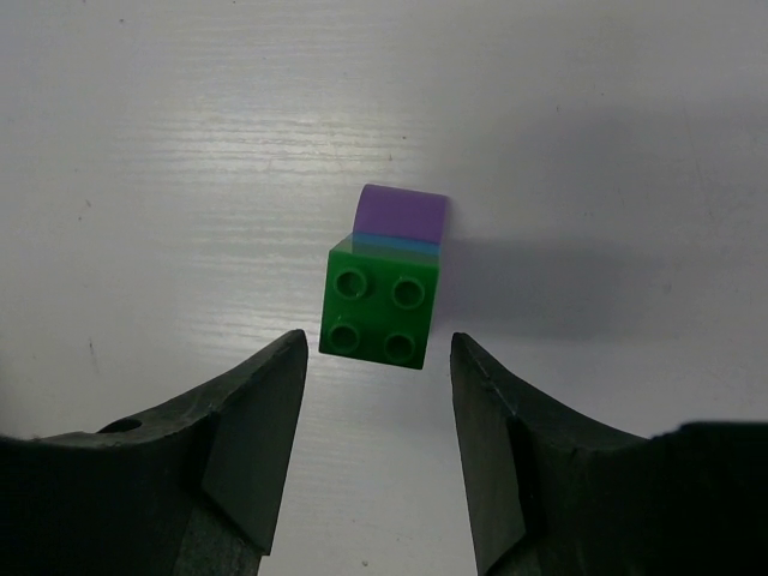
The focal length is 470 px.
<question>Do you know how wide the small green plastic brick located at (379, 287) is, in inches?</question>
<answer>1.2 in</answer>
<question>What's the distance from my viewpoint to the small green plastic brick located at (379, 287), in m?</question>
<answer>0.130 m</answer>
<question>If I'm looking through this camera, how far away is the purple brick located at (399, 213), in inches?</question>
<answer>6.7 in</answer>
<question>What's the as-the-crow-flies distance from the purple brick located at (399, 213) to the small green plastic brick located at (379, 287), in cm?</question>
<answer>4.9 cm</answer>
